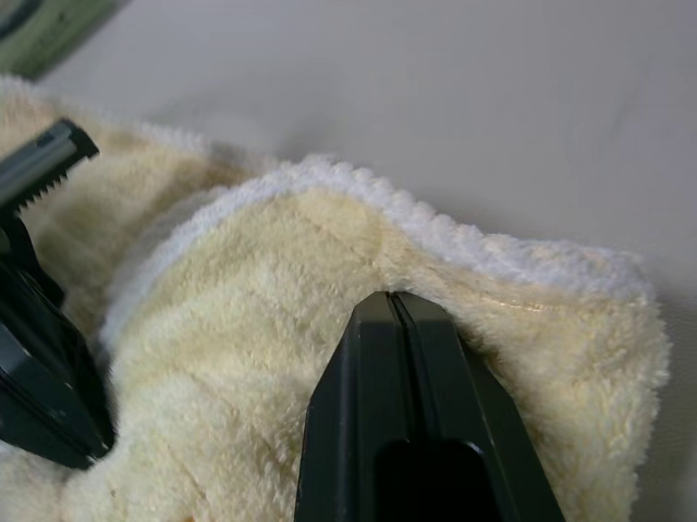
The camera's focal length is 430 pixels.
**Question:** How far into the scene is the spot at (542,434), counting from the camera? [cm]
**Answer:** ~7.3 centimeters

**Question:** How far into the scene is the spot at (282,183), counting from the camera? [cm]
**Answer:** ~11.1 centimeters

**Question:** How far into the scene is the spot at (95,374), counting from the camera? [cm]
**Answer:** ~10.8 centimeters

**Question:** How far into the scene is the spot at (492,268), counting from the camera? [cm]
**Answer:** ~8.2 centimeters

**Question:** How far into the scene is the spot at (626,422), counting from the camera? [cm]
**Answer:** ~6.8 centimeters

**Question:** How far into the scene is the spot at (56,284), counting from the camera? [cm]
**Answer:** ~13.3 centimeters

